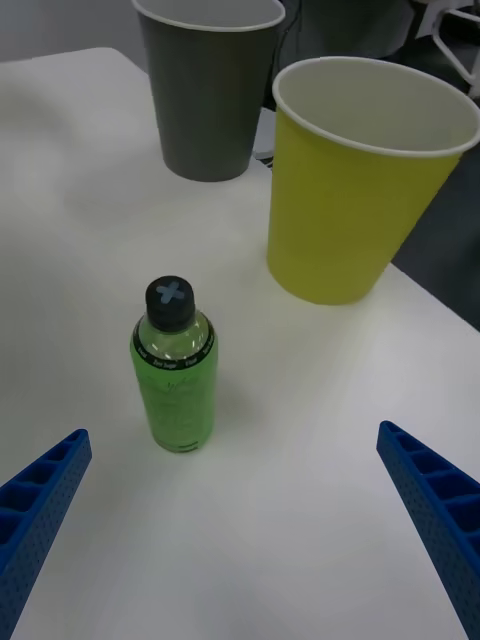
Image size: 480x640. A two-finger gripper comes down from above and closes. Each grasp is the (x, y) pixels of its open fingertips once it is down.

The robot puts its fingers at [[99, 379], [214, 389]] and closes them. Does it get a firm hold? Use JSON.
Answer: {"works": false, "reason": "misses"}

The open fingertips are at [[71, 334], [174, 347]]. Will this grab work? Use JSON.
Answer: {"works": false, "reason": "finger_hits_object"}

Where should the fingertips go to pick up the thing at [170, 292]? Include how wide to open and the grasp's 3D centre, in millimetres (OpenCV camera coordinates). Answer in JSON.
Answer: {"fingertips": [[120, 329], [221, 334]], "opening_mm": 66, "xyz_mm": [-42, 6, 259]}

